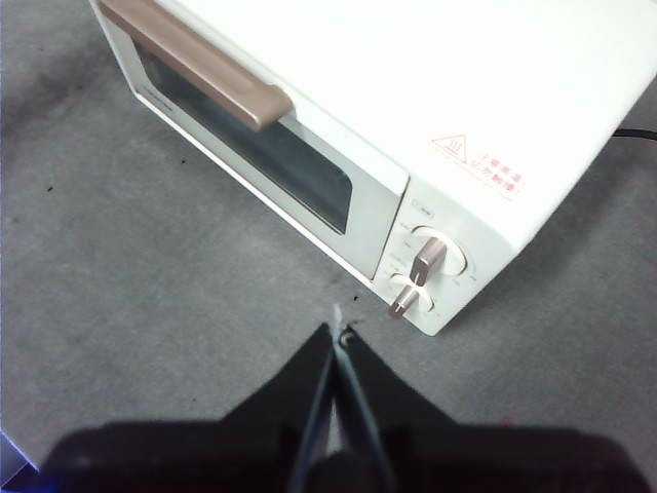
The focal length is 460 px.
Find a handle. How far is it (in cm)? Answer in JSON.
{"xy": [254, 102], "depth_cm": 25.2}
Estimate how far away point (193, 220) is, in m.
0.43
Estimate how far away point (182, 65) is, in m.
0.26
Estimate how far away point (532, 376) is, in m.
0.39
